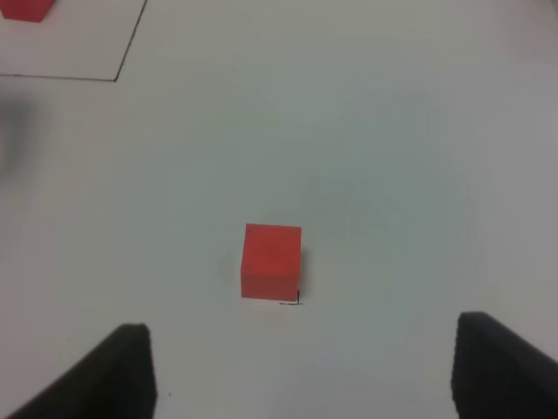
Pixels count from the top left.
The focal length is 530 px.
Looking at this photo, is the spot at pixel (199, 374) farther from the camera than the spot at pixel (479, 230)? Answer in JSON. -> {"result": false}
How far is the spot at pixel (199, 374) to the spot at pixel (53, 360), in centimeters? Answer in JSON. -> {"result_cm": 9.5}
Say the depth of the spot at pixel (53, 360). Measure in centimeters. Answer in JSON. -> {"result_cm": 35.0}
